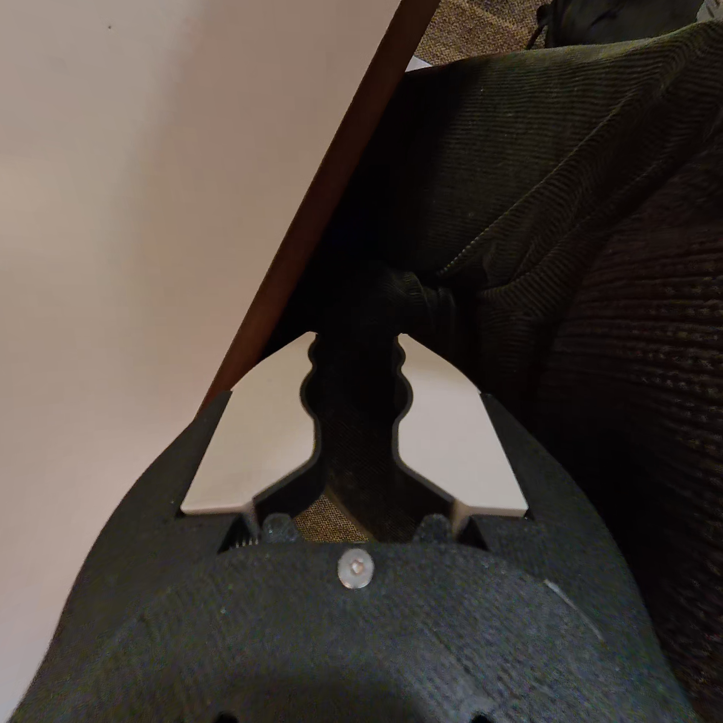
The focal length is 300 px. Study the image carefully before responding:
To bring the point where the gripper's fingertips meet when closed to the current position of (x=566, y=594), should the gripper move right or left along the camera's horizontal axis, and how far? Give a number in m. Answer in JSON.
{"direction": "right", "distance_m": 0.035}

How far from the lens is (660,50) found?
134 mm

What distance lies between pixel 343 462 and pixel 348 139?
15.9 centimetres

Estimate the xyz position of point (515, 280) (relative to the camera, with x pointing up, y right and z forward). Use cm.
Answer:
(4.1, 7.8, 15.4)

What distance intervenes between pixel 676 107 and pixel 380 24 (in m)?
0.127

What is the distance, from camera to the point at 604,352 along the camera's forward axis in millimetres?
107

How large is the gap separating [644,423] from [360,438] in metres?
0.126

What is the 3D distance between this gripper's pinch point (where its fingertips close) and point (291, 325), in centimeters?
5.8

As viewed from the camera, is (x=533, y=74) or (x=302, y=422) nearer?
(x=302, y=422)

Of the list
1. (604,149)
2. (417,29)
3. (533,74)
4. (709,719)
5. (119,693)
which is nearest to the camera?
(119,693)

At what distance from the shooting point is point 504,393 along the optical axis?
0.508ft

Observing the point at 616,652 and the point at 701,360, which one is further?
the point at 701,360

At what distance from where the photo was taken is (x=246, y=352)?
11.9 cm

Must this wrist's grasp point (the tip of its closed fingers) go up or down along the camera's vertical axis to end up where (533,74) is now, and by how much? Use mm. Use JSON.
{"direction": "up", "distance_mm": 139}

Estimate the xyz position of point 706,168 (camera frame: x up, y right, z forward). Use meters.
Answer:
(0.065, 0.117, 0.103)

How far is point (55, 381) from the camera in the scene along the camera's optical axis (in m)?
0.114

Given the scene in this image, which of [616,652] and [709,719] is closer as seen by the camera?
[616,652]

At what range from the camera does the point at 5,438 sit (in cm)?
11.7

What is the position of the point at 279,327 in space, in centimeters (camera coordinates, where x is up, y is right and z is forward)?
(2.0, -4.9, 18.1)

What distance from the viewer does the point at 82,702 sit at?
38 millimetres

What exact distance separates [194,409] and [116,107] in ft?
0.358

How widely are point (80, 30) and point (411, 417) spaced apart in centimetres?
17.2

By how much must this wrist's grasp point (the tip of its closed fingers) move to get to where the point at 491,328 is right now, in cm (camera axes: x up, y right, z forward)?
(0.8, 7.1, 1.7)

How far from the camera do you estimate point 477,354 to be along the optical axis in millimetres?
170

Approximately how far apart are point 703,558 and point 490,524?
0.204 feet

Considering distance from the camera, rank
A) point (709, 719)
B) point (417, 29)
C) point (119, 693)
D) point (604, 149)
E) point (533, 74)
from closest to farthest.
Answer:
1. point (119, 693)
2. point (709, 719)
3. point (417, 29)
4. point (604, 149)
5. point (533, 74)

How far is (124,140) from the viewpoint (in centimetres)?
10.6
